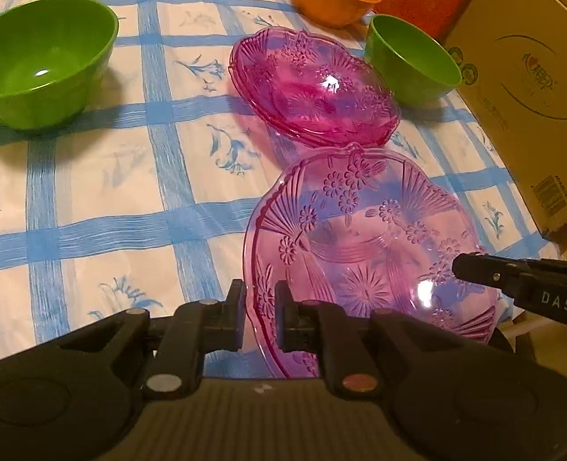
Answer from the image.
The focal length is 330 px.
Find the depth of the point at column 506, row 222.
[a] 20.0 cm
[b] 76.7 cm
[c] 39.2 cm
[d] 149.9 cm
c

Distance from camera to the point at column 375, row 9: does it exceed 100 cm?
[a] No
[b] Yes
a

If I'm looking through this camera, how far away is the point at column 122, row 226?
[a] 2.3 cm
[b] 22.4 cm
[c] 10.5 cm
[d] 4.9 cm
b

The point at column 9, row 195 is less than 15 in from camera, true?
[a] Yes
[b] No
a

